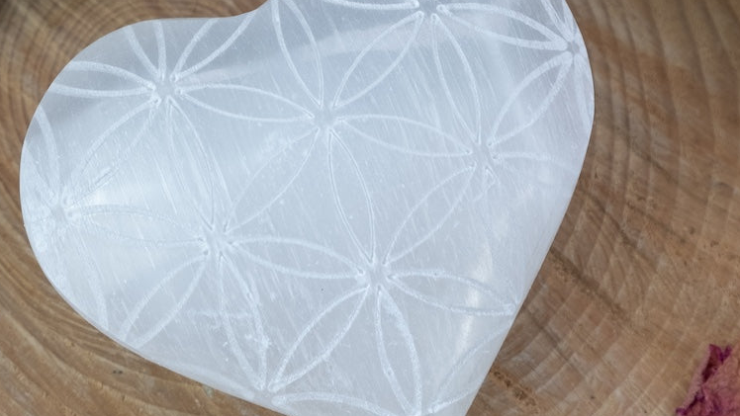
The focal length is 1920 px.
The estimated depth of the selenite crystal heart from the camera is 25.8 cm.
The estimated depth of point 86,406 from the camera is 27.0 cm.
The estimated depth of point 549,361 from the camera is 27.0 cm.
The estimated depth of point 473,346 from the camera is 25.7 cm.
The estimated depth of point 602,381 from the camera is 26.9 cm.
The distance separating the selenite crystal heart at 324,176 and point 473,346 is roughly 3.0 cm.
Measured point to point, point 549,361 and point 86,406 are 6.5 cm apart.
